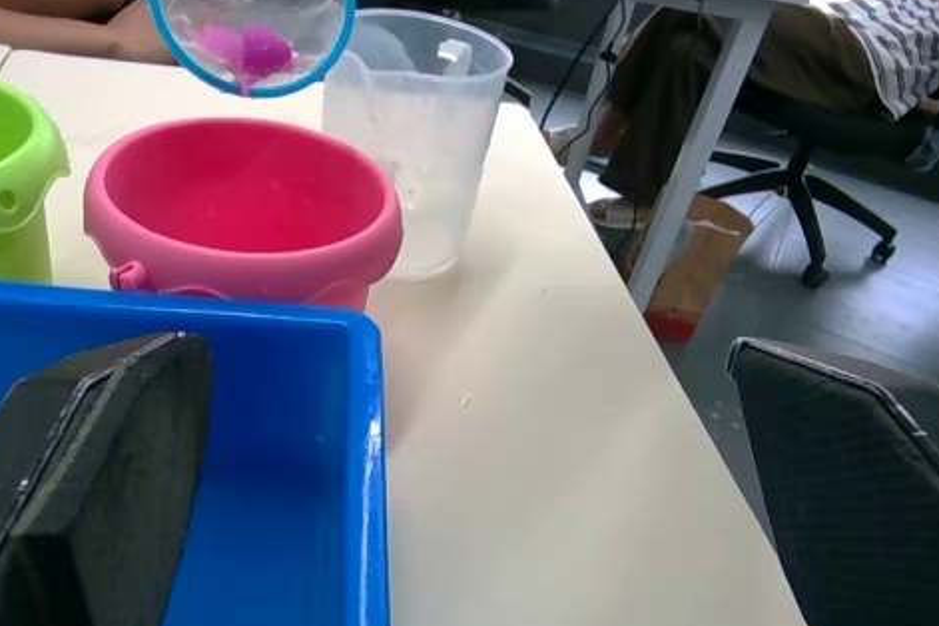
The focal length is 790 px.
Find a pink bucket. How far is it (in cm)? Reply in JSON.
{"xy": [238, 210], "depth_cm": 34.0}
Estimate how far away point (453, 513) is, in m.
0.309
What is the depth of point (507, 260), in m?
0.474
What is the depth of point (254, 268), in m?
0.259
